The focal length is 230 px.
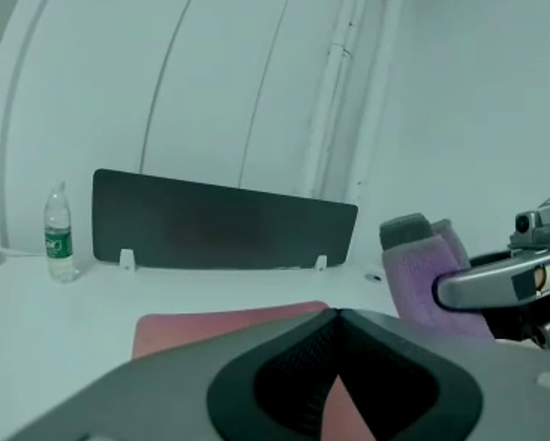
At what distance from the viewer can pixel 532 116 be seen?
1.197 ft

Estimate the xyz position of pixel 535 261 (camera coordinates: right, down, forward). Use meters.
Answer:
(0.174, 0.034, 0.090)

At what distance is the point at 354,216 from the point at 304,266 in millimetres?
260

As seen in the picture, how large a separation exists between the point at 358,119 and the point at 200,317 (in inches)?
34.97

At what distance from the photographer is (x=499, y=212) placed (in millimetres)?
479

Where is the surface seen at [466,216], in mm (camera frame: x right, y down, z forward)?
(623, -3, 572)

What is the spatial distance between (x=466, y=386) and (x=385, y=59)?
3.562 ft

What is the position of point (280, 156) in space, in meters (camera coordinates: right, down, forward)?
(0.016, -0.227, 0.794)

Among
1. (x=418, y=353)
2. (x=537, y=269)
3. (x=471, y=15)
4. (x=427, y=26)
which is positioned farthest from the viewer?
(x=427, y=26)

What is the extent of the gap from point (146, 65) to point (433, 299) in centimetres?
83.8

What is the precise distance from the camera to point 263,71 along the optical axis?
683 mm

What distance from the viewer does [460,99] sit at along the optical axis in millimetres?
567

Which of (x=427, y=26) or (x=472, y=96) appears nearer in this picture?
(x=472, y=96)

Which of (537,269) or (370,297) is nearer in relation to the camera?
(537,269)

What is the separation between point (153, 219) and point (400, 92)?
3.322 ft

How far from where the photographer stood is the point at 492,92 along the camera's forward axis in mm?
467

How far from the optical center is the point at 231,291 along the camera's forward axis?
0.608 m

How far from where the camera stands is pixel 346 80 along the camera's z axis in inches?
30.80

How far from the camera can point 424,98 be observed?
682mm

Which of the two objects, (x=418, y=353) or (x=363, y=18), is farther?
(x=363, y=18)

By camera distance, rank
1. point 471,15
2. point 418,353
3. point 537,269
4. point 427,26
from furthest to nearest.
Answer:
point 427,26, point 471,15, point 537,269, point 418,353

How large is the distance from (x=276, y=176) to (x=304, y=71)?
40.3 centimetres

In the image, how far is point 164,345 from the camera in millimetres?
385
